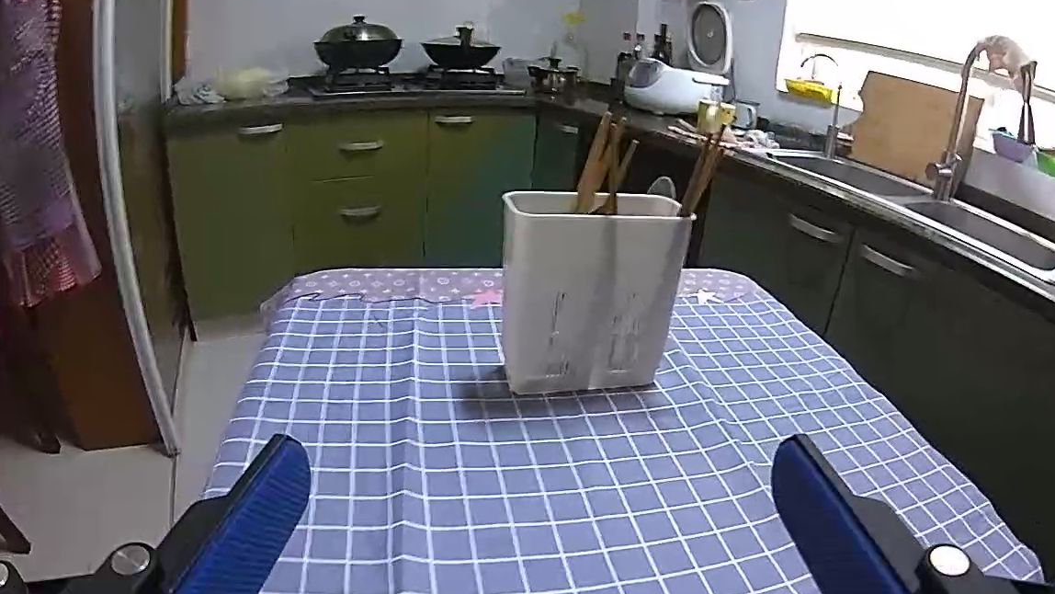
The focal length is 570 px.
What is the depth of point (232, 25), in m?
1.774
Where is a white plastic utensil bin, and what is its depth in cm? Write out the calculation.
Position in the image: (587, 282)
Endpoints: (504, 292), (675, 293)
Size in the image = √((675 − 504)² + (293 − 292)²) = 171 px
Real size ≈ 13.9 cm
Depth = focal length × real size ÷ size in the image = 570 × 13.9 ÷ 171 = 46.3 cm
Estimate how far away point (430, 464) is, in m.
0.377
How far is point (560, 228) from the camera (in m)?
0.402
